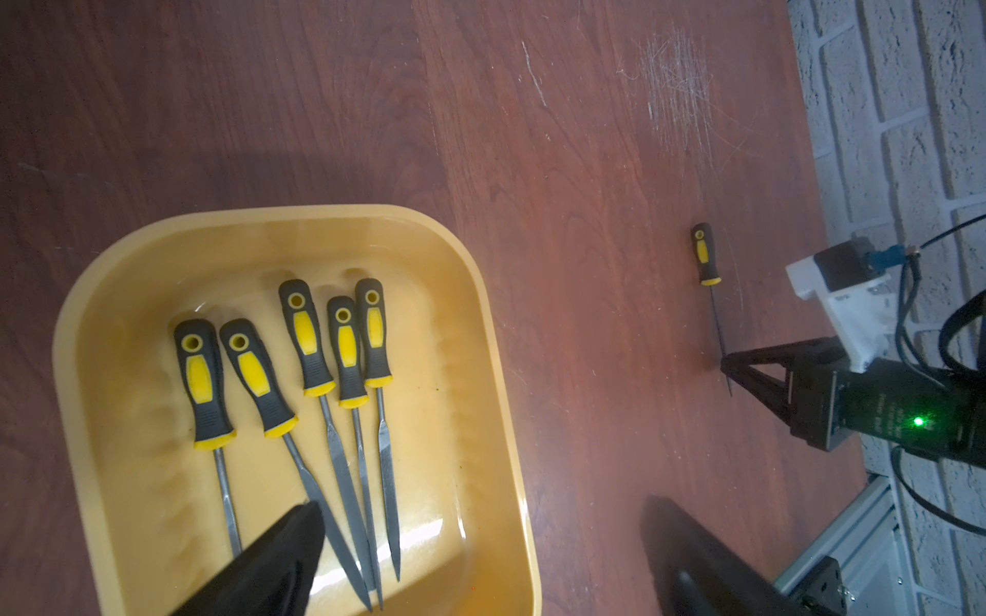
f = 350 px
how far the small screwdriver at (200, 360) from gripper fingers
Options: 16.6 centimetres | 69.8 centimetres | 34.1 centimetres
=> 16.6 centimetres
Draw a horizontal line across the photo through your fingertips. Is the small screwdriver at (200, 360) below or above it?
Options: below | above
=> above
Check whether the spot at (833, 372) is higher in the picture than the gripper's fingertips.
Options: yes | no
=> yes
